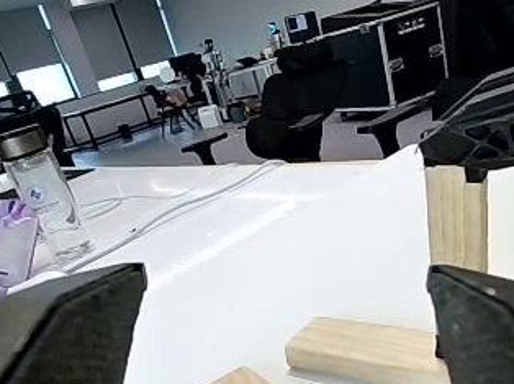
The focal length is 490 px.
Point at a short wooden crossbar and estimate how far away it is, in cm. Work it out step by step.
Location: (457, 219)
Edges: (428, 218), (486, 218)
Apparent size = 486 - 428 = 58 px
Actual size ≈ 2.2 cm
Depth = focal length × actual size / apparent size = 490 × 2.2 / 58 = 18.6 cm
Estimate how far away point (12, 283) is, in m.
0.622
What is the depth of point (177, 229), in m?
0.682
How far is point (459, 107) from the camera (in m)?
0.204
